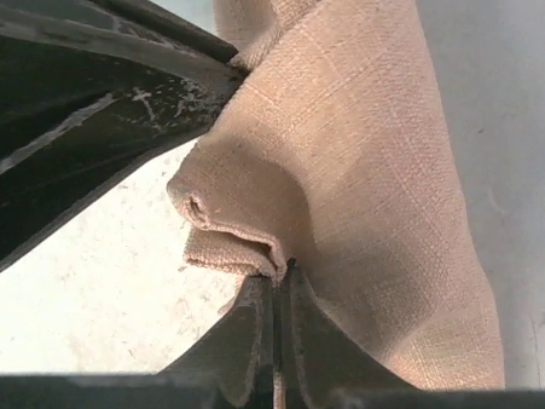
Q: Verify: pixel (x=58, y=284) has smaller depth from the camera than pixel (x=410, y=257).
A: Nope.
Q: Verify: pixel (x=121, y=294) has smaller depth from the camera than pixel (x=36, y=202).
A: Nope.
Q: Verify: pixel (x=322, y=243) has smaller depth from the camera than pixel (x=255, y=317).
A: Nope.
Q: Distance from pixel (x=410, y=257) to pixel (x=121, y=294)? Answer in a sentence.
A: The real-world distance between pixel (x=121, y=294) and pixel (x=410, y=257) is approximately 12.2 centimeters.
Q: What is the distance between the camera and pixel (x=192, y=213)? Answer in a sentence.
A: The camera sees pixel (x=192, y=213) at a depth of 12.3 centimeters.
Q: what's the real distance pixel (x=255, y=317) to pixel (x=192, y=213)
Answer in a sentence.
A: Taking depth into account, pixel (x=255, y=317) and pixel (x=192, y=213) are 3.3 centimeters apart.
